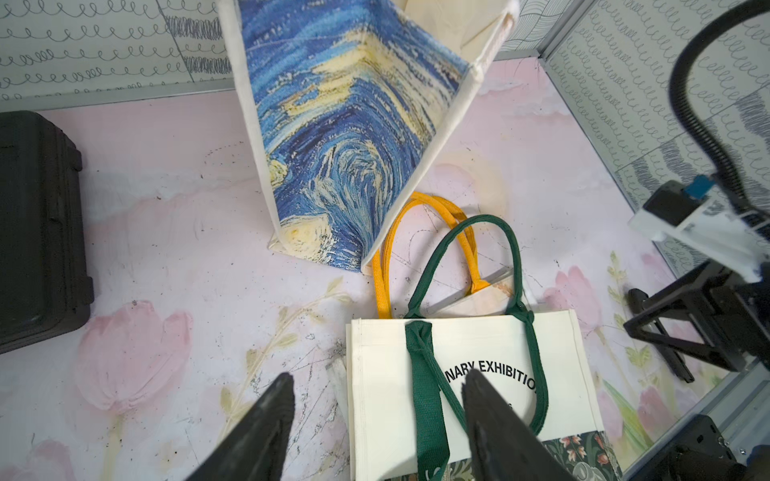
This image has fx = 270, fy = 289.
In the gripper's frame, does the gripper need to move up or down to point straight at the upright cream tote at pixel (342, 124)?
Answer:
up
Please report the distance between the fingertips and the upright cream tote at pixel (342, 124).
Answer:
18.0 cm
